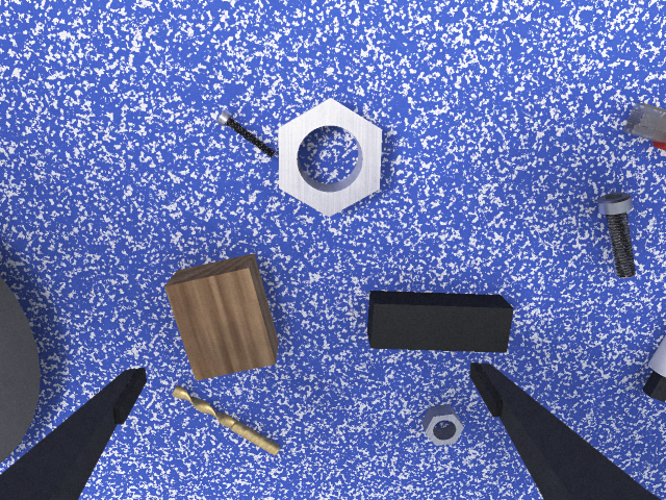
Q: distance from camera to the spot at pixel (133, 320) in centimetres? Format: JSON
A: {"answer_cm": 23.1}
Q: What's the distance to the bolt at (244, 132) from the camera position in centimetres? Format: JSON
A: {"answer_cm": 20.6}
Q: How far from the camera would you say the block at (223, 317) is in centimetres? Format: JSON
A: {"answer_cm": 21.0}
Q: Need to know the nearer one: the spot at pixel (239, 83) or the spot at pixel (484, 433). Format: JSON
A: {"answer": "spot at pixel (239, 83)"}
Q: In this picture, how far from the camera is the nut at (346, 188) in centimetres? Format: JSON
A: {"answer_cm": 19.8}
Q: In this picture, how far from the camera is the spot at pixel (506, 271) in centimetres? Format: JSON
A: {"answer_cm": 23.1}
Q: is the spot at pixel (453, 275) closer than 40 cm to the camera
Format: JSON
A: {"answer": true}
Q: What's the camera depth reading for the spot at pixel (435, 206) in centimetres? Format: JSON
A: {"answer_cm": 22.2}
